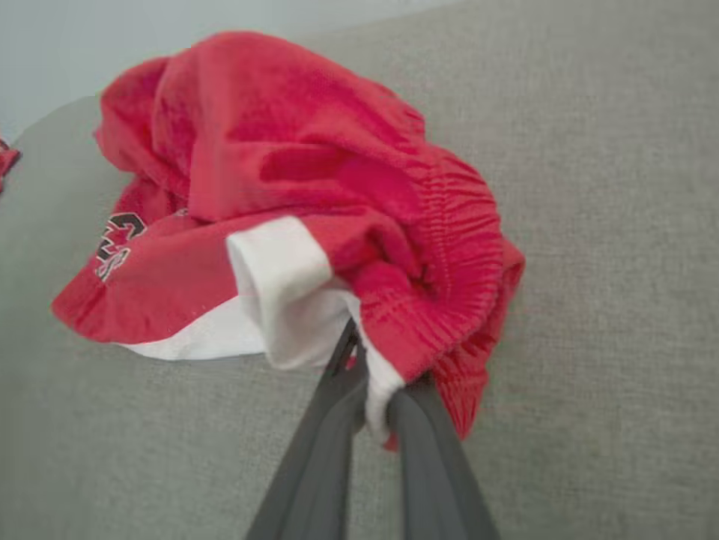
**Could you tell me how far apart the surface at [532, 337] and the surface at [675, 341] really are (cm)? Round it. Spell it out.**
four centimetres

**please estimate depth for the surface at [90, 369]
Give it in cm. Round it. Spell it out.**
twenty-one centimetres

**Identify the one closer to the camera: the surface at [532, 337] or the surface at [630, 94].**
the surface at [532, 337]

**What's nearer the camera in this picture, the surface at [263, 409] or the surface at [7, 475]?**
the surface at [263, 409]

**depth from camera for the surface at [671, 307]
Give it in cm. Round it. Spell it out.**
twelve centimetres

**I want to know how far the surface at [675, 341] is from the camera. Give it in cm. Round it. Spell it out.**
eleven centimetres

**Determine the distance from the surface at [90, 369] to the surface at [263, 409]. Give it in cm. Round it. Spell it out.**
twelve centimetres

